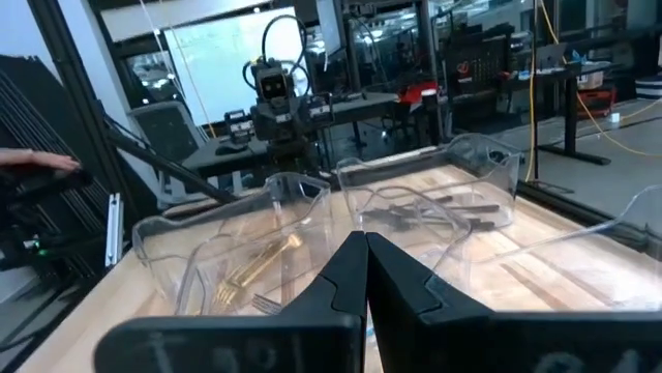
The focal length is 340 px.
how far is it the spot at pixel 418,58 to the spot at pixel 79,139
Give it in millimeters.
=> Around 3232 mm, point to point.
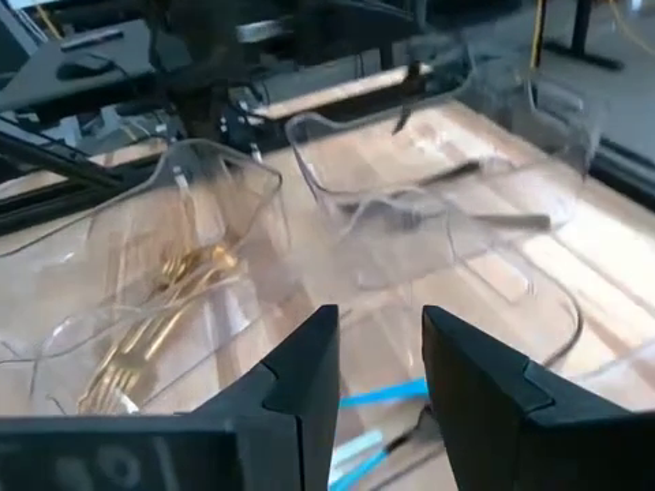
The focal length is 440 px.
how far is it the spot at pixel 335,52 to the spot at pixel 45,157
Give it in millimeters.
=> Around 434 mm, point to point.
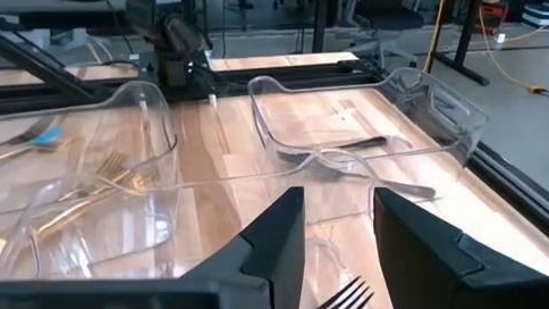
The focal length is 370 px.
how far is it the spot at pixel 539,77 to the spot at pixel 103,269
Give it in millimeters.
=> Around 3852 mm, point to point.
